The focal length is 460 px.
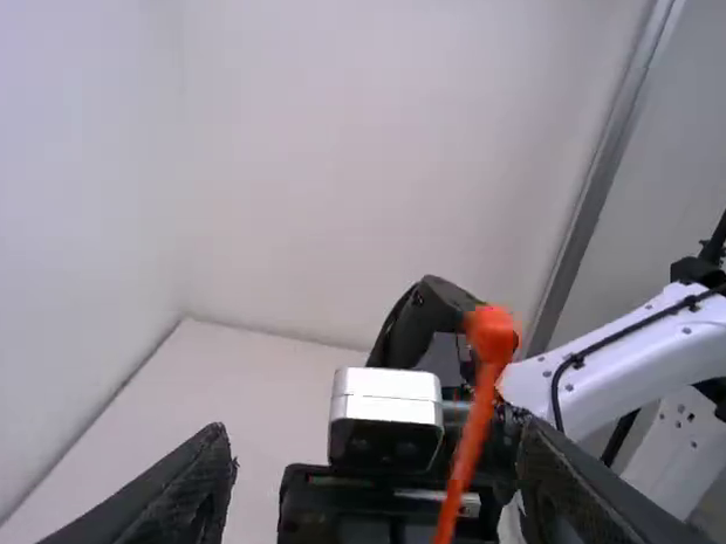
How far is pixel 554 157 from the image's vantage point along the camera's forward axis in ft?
2.802

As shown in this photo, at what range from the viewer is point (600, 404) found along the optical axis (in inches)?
12.67

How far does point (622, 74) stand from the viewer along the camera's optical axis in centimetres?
78.2

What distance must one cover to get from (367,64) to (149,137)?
0.399m

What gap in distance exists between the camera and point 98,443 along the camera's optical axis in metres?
0.692

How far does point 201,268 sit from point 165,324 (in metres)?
0.141

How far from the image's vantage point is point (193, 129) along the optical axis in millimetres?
893

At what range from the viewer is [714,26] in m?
0.725

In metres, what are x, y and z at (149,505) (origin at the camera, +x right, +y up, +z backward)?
(-0.029, -0.032, -0.062)

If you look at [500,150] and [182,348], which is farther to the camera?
[182,348]

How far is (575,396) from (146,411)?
701 millimetres

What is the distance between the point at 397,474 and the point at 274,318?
0.873m

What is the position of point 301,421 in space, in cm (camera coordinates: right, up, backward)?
(-10.9, -26.6, -81.0)

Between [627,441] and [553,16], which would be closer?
[627,441]

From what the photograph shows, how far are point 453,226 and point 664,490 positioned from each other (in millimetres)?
602

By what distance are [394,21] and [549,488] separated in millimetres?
857

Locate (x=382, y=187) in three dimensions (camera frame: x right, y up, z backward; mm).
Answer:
(39, 167, -908)

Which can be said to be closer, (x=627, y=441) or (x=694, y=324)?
(x=694, y=324)

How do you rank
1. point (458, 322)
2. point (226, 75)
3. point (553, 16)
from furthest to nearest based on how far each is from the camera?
point (226, 75) > point (553, 16) > point (458, 322)

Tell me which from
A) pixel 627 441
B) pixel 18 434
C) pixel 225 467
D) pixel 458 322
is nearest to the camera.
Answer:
pixel 225 467

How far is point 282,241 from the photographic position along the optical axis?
97.0 cm

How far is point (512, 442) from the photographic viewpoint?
29.5 centimetres

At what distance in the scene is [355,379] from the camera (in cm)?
17.1
